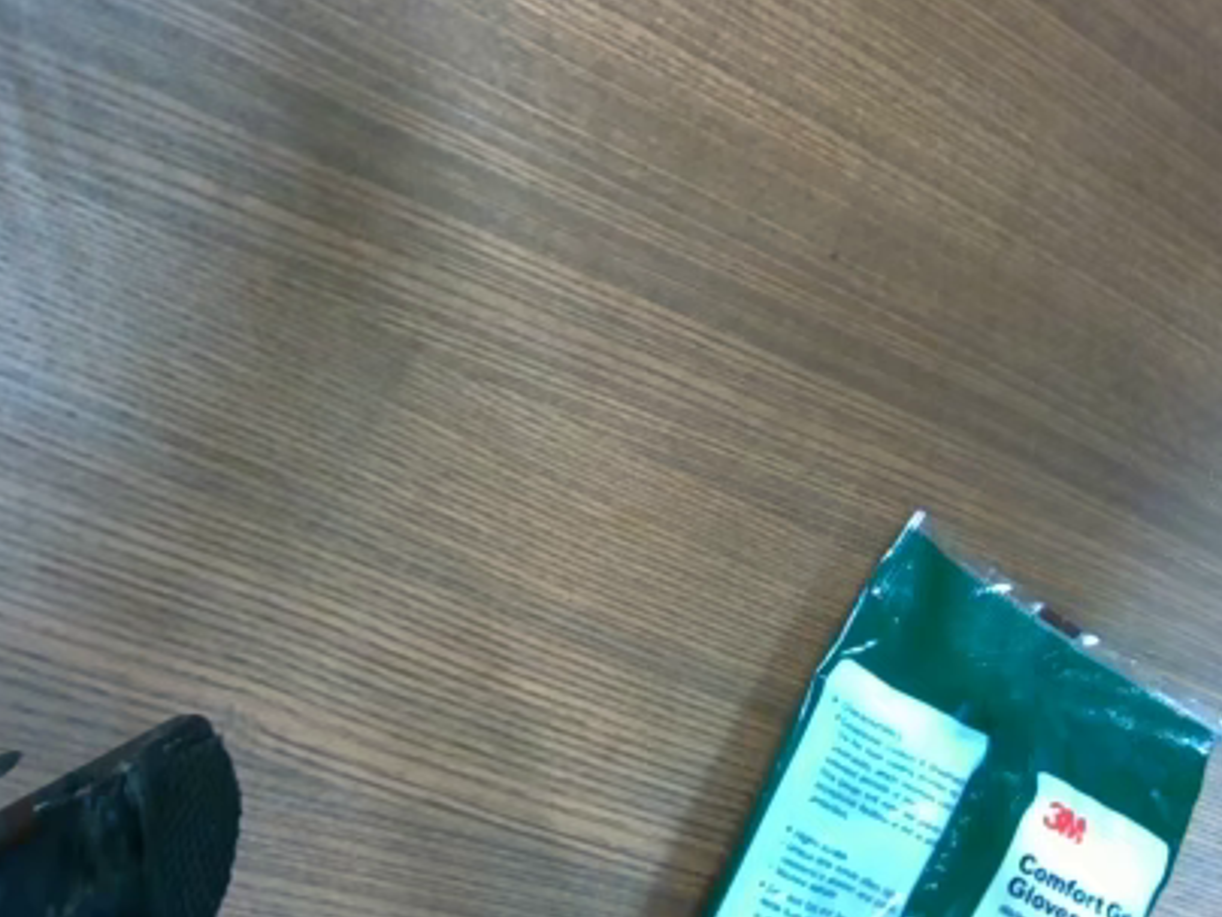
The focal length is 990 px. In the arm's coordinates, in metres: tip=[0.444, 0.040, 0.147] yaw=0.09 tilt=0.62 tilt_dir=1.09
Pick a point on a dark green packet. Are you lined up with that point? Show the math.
Dark green packet: pixel (975, 803)
Going straight down, the gripper lands at: (505, 591)
Gap right in the picture ≈ 0.127 m
Gap up in the picture ≈ -0.062 m
Picture right, in the arm's axes = (cos(yaw), sin(yaw)) = (cos(0.09), sin(0.09)) = (0.996, 0.090)
Picture up, in the arm's axes = (-sin(yaw), cos(yaw)) = (-0.090, 0.996)
Move = gap right · picture right + gap up · picture up = 0.127 · (0.996, 0.090) + (-0.062) · (-0.090, 0.996) = (0.132, -0.050) m
Goal = tip + move = (0.444, 0.040) + (0.132, -0.050) = (0.576, -0.010) m
Length of the move = √(0.132² + (-0.050)²) = 0.141 m
Lined up (within 0.02 m)? 0.141 ≥ 0.02, so no
